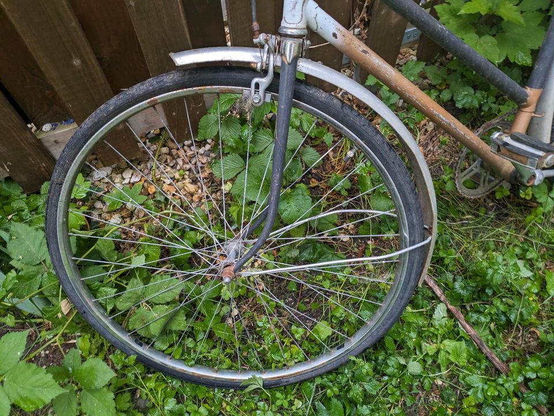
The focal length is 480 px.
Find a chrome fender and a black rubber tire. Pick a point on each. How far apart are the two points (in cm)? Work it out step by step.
Chrome fender: at (356, 93), depth ~ 73.2 cm
Black rubber tire: at (242, 81), depth ~ 74.5 cm
Gap in the image plane ~ 17.5 cm
Depth gap = 74.5 - 73.2 = 1.3 cm
Total distance = sqrt(gap in the image plane**2 + depth gap**2) = sqrt(17.5**2 + 1.3**2) = 17.5 cm
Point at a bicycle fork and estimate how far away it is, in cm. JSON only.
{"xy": [280, 141], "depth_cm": 72.0}
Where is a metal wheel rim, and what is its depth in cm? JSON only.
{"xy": [201, 368], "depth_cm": 92.2}
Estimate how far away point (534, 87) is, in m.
0.857
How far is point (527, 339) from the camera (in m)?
1.000
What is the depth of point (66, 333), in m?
1.002
